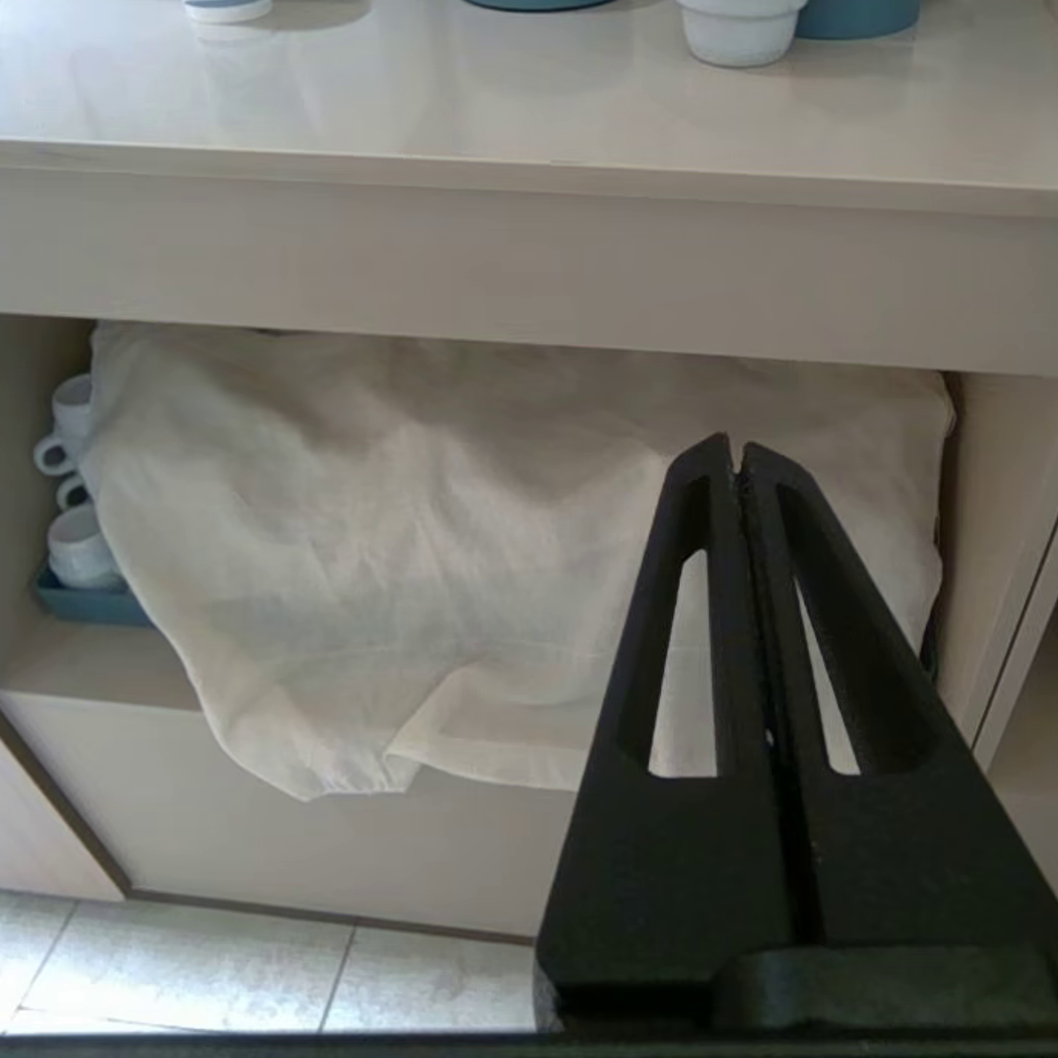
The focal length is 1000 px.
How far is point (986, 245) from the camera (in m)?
0.469
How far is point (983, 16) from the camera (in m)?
0.621
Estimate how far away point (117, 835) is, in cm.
100.3
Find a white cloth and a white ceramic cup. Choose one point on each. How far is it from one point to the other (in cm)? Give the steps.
White cloth: pixel (379, 494), depth ≈ 78.7 cm
White ceramic cup: pixel (77, 548), depth ≈ 87.4 cm
Offset across the image ≈ 29.3 cm
Depth offset = 87.4 − 78.7 = 8.7 cm
Straight-line distance = √(offset across the image² + depth offset²) = √(29.3² + 8.7²) = 30.6 cm
